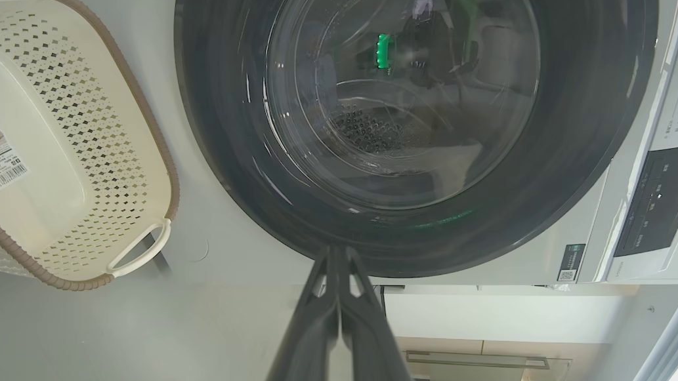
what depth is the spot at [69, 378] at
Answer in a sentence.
From where the picture was taken, the spot at [69, 378] is about 40 centimetres away.
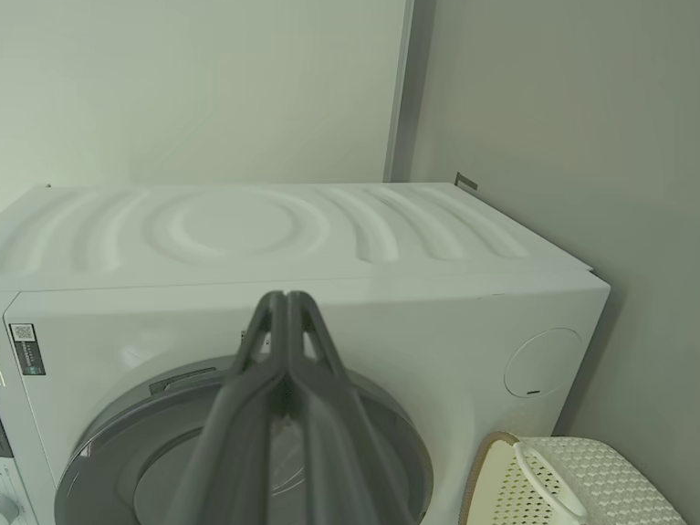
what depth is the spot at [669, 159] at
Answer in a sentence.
From where the picture was taken, the spot at [669, 159] is about 51 centimetres away.
